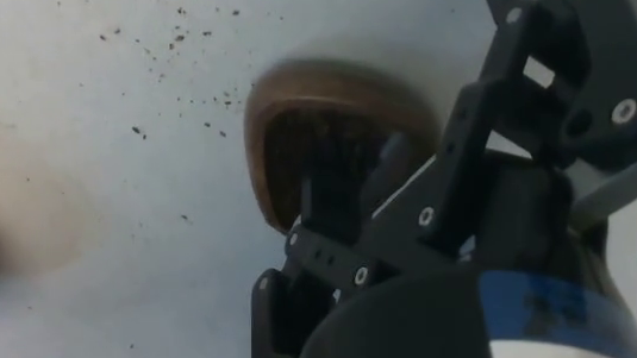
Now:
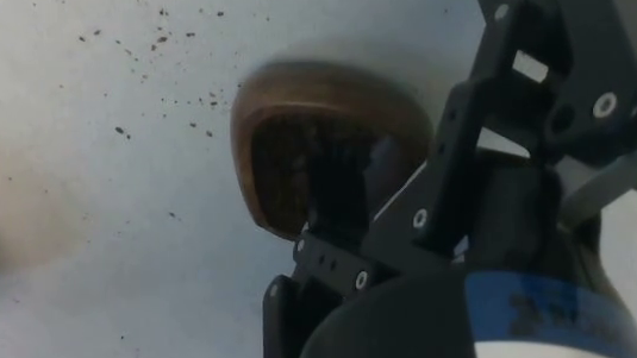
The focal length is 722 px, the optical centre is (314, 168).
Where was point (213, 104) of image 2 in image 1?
[227, 103]
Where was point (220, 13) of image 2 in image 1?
[236, 12]
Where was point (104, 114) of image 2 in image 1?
[121, 114]
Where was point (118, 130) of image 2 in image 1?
[135, 130]
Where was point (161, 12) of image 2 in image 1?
[179, 11]
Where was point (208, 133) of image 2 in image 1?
[222, 133]
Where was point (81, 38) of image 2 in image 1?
[102, 37]
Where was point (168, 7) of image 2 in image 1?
[186, 6]
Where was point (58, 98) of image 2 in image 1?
[78, 97]
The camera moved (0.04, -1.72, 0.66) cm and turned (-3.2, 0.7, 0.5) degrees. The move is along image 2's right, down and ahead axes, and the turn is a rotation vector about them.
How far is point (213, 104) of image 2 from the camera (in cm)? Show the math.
Match in image 1: (227, 103)
Lens distortion: small
Without the rotation = (227, 103) rotated by (3.2, -0.7, -0.5) degrees = (217, 63)
Parallax in y = 63 - 104 = -41 px
Pixels from centre = 63 - 168 = -105 px
Depth = (focal length * move down - pixels from centre * move ahead) / parallax = (722 * (-1.72) - (-105) * 0.66) / (-41) = (-1241.84 - (-69.3)) / (-41) = -1172.54 / (-41) = 28.6 cm
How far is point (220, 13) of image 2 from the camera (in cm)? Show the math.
Match in image 1: (236, 12)
Lens distortion: small
Without the rotation = (236, 12) rotated by (3.2, -0.7, -0.5) degrees = (224, -30)
Parallax in y = -30 - 13 = -43 px
Pixels from centre = -30 - 168 = -198 px
Depth = (focal length * move down - pixels from centre * move ahead) / parallax = (722 * (-1.72) - (-198) * 0.66) / (-43) = (-1241.84 - (-130.68)) / (-43) = -1111.16 / (-43) = 25.8 cm
